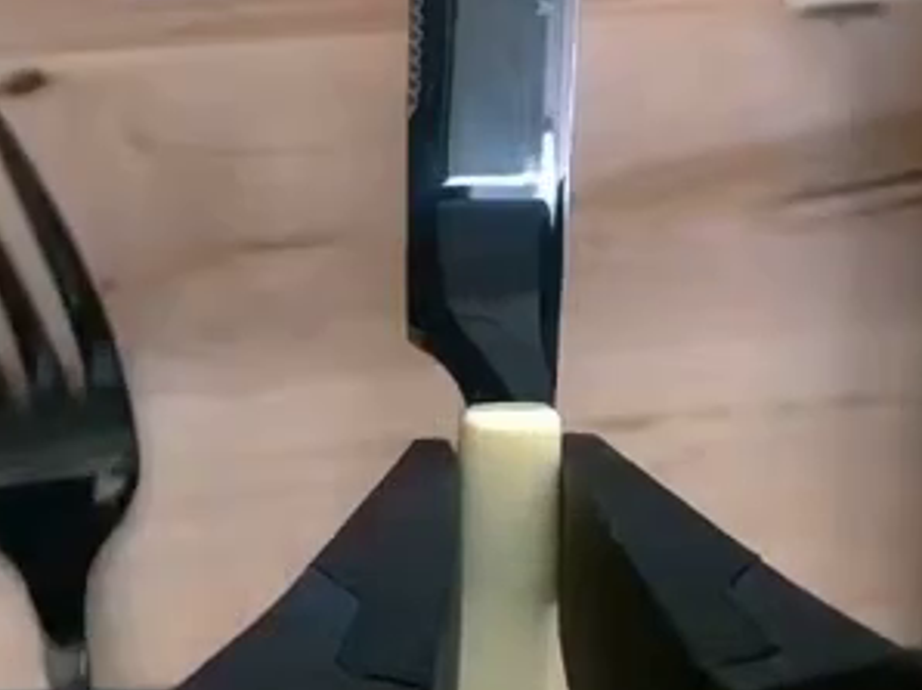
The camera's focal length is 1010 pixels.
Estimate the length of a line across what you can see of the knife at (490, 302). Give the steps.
Physical size ≈ 1.4 cm
Edges: (409, 301), (558, 303)
Apparent size = √((558 - 409)² + (303 - 301)²) = 149 px
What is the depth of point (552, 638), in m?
0.09
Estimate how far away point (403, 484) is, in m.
0.09
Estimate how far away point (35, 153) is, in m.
0.11
